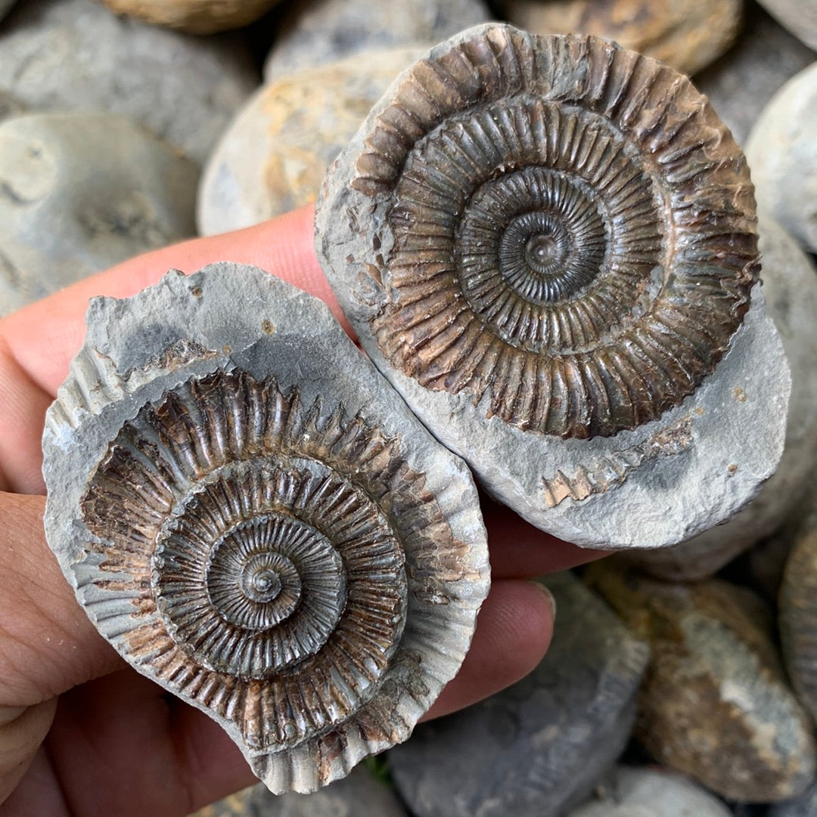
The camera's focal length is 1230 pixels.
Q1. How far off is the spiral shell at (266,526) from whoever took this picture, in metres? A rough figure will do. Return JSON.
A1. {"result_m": 0.14}

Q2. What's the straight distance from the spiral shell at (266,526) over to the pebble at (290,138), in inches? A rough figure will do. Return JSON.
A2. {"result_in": 3}

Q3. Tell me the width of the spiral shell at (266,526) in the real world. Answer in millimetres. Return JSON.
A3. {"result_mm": 63}

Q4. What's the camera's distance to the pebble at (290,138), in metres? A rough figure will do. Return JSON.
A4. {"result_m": 0.21}

